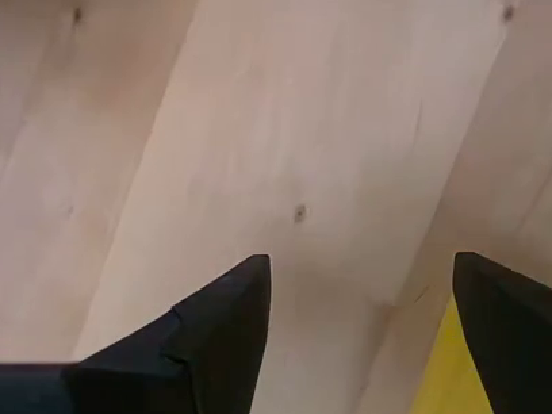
Which is the far one, point (122, 39) or the yellow block seen at (449, 388)? Answer: Point (122, 39).
Could you estimate how far point (342, 41) is from the camera? [inches] Answer: 5 inches.
From the camera, how far is point (345, 353)? [inches] Answer: 5 inches.
how far away is point (184, 255) from the camera in this shot
[inches] Answer: 6 inches.
Range to point (390, 188)? [inches] Answer: 5 inches.
What's the camera's distance to point (445, 33)? [inches] Answer: 5 inches.
What is the depth value of point (200, 268)? [inches] Answer: 6 inches.
What is the Euclidean distance between the yellow block seen at (449, 388) and point (200, 268)? [inches] Answer: 3 inches.
